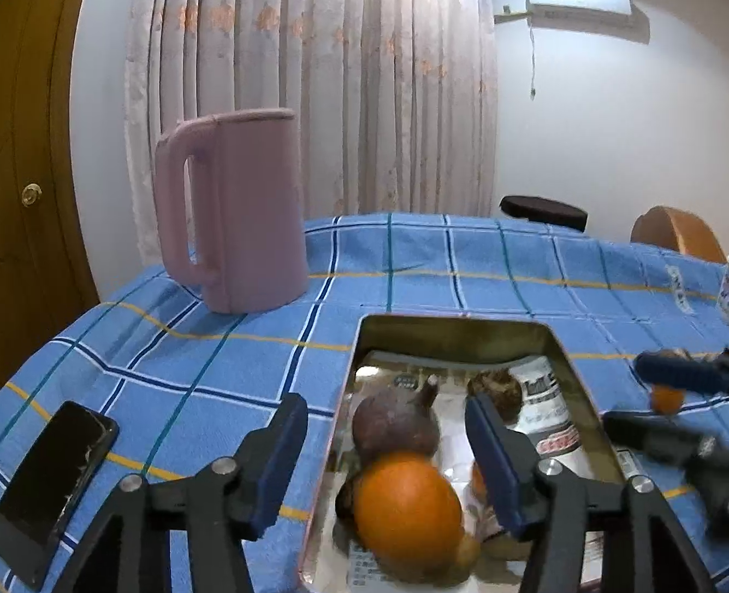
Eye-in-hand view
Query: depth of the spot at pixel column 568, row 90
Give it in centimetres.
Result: 185 centimetres
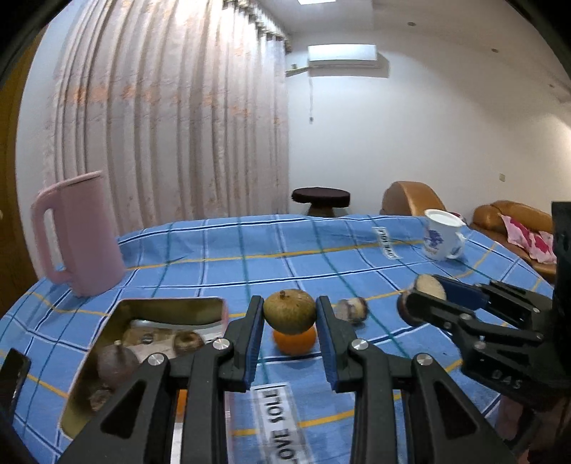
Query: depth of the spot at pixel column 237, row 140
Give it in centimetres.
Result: 163 centimetres
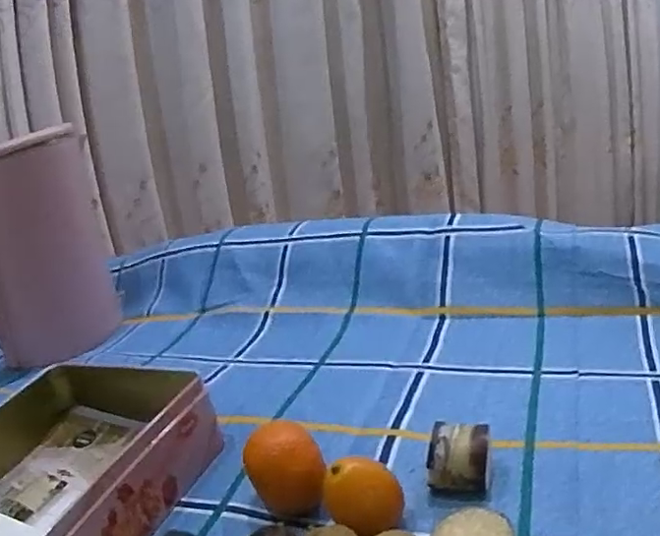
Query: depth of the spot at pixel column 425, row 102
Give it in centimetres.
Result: 153 centimetres
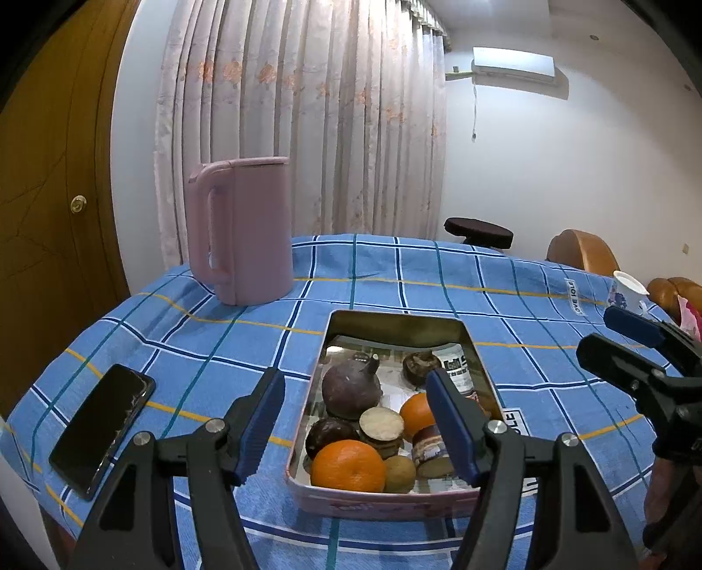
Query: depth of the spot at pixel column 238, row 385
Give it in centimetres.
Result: 24 centimetres
